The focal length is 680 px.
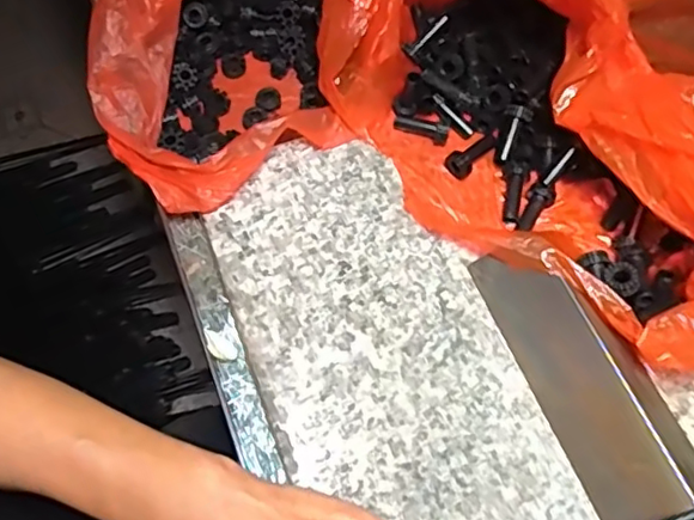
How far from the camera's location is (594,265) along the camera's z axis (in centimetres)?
42.4

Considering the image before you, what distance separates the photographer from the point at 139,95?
446 millimetres

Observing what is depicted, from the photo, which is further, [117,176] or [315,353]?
[117,176]

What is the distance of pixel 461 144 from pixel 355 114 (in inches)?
2.99

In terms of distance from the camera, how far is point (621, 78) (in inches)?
16.38

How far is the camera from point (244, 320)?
1.361 ft

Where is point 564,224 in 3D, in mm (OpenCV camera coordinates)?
(140, -26, 458)

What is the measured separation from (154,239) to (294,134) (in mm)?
788

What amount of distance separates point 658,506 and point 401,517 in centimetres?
12.9

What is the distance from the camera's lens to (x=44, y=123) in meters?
1.213

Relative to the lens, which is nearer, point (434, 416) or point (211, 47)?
point (434, 416)

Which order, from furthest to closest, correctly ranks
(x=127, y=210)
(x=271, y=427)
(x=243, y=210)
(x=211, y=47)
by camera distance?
(x=127, y=210) > (x=211, y=47) > (x=243, y=210) > (x=271, y=427)

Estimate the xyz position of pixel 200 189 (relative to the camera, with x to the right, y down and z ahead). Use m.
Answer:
(-0.094, -0.046, 0.424)

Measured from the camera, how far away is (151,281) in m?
1.173

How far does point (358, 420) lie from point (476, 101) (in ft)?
0.734

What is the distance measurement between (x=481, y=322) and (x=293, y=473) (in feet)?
0.463

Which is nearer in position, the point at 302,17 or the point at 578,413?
the point at 578,413

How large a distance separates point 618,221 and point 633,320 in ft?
0.277

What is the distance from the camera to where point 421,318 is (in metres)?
0.429

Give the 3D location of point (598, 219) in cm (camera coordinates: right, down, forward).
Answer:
(16.5, -3.0, 46.4)

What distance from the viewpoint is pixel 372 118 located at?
470 millimetres

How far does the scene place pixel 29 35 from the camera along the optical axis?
5.166 ft

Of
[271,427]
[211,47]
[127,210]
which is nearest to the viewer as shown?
[271,427]
